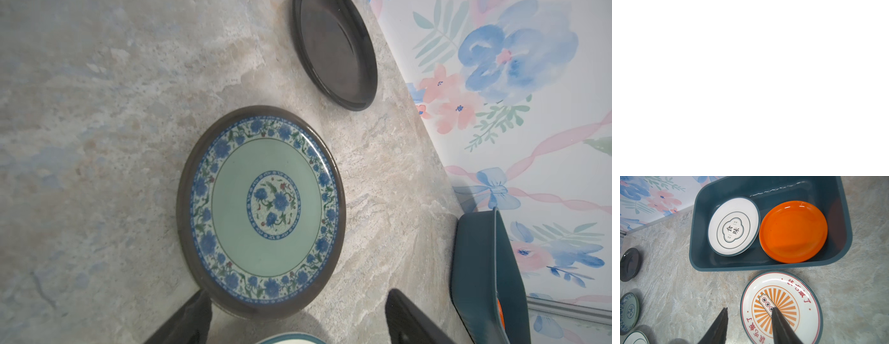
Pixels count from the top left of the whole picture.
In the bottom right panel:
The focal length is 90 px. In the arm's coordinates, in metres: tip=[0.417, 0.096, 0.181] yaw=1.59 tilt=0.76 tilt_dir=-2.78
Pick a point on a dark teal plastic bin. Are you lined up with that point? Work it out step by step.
Dark teal plastic bin: pixel (698, 234)
Spot straight below the gripper: (765, 295)
Error right in the image ~ -0.186 m
Error up in the image ~ 0.167 m
Image right, in the arm's axes = (cos(yaw), sin(yaw)) = (cos(1.59), sin(1.59)) = (-0.019, 1.000)
Image up, in the arm's axes = (-sin(yaw), cos(yaw)) = (-1.000, -0.019)
Move = error right * image right + error up * image up = -0.186 * (-0.019, 1.000) + 0.167 * (-1.000, -0.019) = (-0.163, -0.189) m
New position = tip + move = (0.417, 0.096) + (-0.163, -0.189) = (0.254, -0.093) m
Distance to move = sqrt((-0.163)**2 + (-0.189)**2) = 0.250 m
Lined up (within 0.02 m)? 0.250 >= 0.02, so no
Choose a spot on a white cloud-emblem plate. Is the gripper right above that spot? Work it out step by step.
White cloud-emblem plate: pixel (733, 228)
Spot straight below the gripper: (765, 295)
Error right in the image ~ -0.086 m
Error up in the image ~ 0.186 m
Image right, in the arm's axes = (cos(yaw), sin(yaw)) = (cos(1.59), sin(1.59)) = (-0.019, 1.000)
Image up, in the arm's axes = (-sin(yaw), cos(yaw)) = (-1.000, -0.019)
Move = error right * image right + error up * image up = -0.086 * (-0.019, 1.000) + 0.186 * (-1.000, -0.019) = (-0.184, -0.090) m
New position = tip + move = (0.417, 0.096) + (-0.184, -0.090) = (0.233, 0.006) m
Distance to move = sqrt((-0.184)**2 + (-0.090)**2) = 0.205 m
Lined up (within 0.02 m)? 0.205 >= 0.02, so no
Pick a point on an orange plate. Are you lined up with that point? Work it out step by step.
Orange plate: pixel (793, 231)
Spot straight below the gripper: (765, 295)
Error right in the image ~ 0.079 m
Error up in the image ~ 0.148 m
Image right, in the arm's axes = (cos(yaw), sin(yaw)) = (cos(1.59), sin(1.59)) = (-0.019, 1.000)
Image up, in the arm's axes = (-sin(yaw), cos(yaw)) = (-1.000, -0.019)
Move = error right * image right + error up * image up = 0.079 * (-0.019, 1.000) + 0.148 * (-1.000, -0.019) = (-0.150, 0.076) m
New position = tip + move = (0.417, 0.096) + (-0.150, 0.076) = (0.267, 0.172) m
Distance to move = sqrt((-0.150)**2 + 0.076**2) = 0.168 m
Lined up (within 0.02 m)? 0.168 >= 0.02, so no
